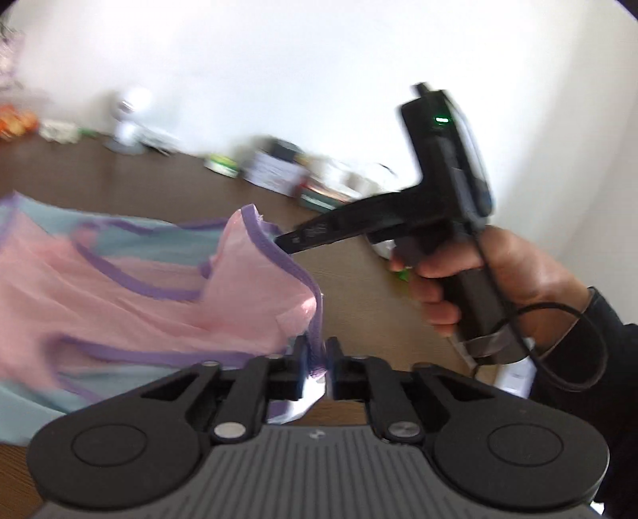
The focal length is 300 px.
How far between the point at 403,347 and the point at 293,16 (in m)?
0.62

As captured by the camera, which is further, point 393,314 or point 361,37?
point 361,37

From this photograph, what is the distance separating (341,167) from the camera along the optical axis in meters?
0.57

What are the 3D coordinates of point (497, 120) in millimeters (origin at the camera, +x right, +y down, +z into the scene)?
(465, -385, 595)

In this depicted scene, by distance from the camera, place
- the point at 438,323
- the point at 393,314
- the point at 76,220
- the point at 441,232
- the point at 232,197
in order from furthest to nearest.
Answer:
the point at 232,197, the point at 393,314, the point at 76,220, the point at 438,323, the point at 441,232

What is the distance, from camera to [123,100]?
39.3 centimetres

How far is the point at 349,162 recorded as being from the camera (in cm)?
63.7

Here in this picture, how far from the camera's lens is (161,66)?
1.476ft

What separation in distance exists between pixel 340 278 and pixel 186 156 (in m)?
0.38

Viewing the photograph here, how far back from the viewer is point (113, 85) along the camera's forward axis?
44.0cm

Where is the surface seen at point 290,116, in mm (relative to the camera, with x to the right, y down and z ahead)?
(-57, -323, 569)

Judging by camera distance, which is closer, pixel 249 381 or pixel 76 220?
pixel 249 381

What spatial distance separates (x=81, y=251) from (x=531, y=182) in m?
1.03

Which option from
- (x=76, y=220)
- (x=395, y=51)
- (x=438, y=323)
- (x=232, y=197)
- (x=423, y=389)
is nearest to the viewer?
(x=423, y=389)

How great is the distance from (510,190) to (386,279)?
23.64 inches

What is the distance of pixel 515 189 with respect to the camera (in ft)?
2.35

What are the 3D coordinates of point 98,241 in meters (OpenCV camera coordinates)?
(-0.210, -0.027, 0.228)

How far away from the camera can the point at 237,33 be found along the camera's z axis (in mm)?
443

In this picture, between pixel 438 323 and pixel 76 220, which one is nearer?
pixel 438 323

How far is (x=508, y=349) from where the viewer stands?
164 mm

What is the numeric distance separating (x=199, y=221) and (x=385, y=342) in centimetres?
25.8

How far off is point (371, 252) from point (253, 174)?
27.5 centimetres

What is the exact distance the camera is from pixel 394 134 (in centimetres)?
61.4
